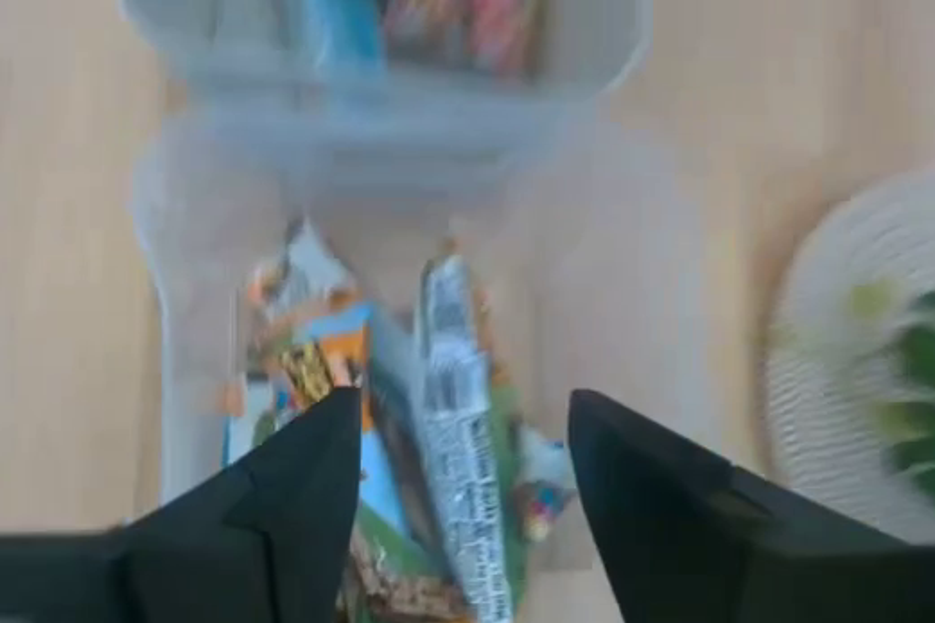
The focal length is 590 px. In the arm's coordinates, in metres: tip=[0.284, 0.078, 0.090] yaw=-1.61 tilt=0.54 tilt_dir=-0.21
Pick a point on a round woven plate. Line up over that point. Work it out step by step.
Round woven plate: at (905, 239)
Going straight down, the gripper lands at: (438, 422)
Offset right in the picture ~ 0.195 m
Offset up in the picture ~ 0.074 m
Picture right, in the arm's axes = (cos(yaw), sin(yaw)) = (cos(-1.61), sin(-1.61)) = (-0.039, -0.999)
Picture up, in the arm's axes = (-sin(yaw), cos(yaw)) = (0.999, -0.039)
Move = offset right * picture right + offset up * picture up = 0.195 * (-0.039, -0.999) + 0.074 * (0.999, -0.039) = (0.066, -0.198) m
Goal = tip + move = (0.284, 0.078) + (0.066, -0.198) = (0.350, -0.120) m
Length of the move = sqrt(0.066**2 + (-0.198)**2) = 0.209 m
Lined up before moving (within 0.02 m)? 0.209 >= 0.02, so no
